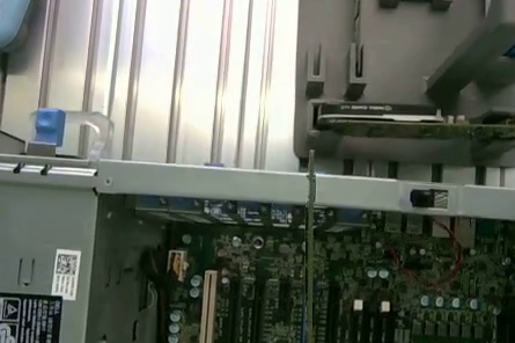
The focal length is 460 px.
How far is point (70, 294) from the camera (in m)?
0.235
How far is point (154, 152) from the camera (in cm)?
40.5
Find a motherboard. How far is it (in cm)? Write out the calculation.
Pixel: (411, 293)
Endpoints: (165, 318), (495, 331)
Size in pixels = √((495 − 165)² + (331 − 318)²) = 330 px
Real size ≈ 27.5 cm
Distance = focal length × real size ÷ size in pixels = 460 × 27.5 ÷ 330 = 38.3 cm
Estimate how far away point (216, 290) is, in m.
0.374
